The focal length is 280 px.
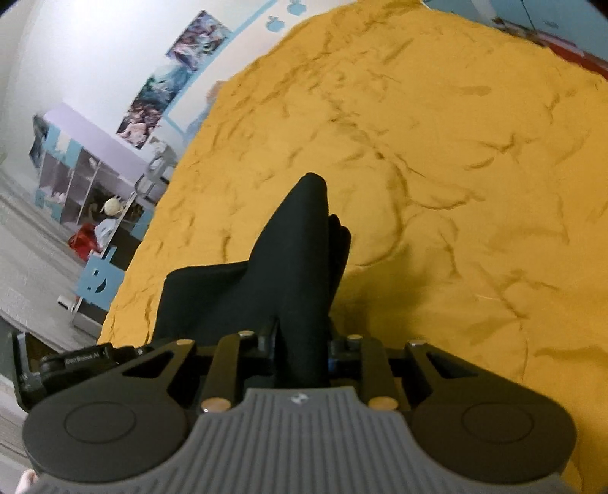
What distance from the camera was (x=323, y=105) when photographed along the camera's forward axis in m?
0.60

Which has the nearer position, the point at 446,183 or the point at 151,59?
the point at 446,183

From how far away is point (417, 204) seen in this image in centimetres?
26.4

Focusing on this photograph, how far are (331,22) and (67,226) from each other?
312.3 cm

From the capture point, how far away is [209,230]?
27.35 inches

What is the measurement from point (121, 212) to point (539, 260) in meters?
2.46

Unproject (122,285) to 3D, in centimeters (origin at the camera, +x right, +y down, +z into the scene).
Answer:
(-71.9, 12.1, 98.6)

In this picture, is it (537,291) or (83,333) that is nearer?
(537,291)

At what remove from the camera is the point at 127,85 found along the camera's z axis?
5.172 ft

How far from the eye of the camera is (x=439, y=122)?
0.964ft

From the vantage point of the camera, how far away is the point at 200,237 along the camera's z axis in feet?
2.35

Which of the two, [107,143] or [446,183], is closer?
[446,183]

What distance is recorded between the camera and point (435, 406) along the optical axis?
5.4 cm

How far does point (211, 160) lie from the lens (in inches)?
45.97

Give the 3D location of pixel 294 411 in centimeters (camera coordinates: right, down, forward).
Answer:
(-0.1, 3.4, 5.6)

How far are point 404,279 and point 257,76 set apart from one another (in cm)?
135.4

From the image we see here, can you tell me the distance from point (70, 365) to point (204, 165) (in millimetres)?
1167

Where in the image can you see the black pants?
(296,258)
